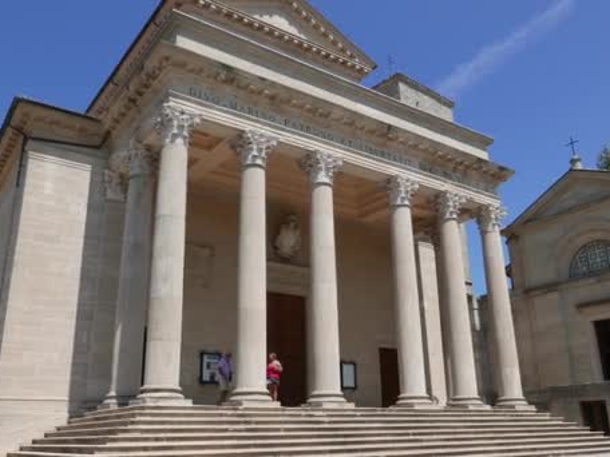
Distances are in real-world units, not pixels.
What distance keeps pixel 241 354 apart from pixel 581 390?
49.1 feet

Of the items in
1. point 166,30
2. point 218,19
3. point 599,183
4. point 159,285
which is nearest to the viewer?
point 159,285

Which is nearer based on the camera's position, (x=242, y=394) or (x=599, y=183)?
(x=242, y=394)

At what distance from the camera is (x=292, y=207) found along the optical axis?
22.0 m

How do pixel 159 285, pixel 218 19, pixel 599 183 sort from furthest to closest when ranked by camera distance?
pixel 599 183, pixel 218 19, pixel 159 285

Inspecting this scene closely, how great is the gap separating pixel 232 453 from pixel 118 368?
4.55m

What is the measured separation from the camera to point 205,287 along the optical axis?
19.1 m

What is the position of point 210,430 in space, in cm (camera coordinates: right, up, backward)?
(-178, -381, -1138)

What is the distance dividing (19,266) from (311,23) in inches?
501

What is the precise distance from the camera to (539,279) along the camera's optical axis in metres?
27.0

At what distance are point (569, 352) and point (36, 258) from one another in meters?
20.7

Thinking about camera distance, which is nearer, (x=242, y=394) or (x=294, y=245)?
(x=242, y=394)

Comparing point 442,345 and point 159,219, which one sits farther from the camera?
point 442,345

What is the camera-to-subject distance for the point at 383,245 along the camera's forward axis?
2415 cm

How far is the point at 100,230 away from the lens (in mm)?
16619

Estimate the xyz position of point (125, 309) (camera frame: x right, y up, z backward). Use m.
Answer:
(-4.29, -1.93, -14.40)

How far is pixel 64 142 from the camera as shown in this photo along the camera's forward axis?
16.9 metres

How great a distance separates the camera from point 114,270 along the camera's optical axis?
16.4 metres

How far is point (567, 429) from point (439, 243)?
7067 mm

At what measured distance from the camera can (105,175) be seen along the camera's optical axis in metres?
17.2

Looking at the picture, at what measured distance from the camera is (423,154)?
1945cm

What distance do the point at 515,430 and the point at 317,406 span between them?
572 cm

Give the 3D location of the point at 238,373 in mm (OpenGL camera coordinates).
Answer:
(-1479, -3240, -13506)
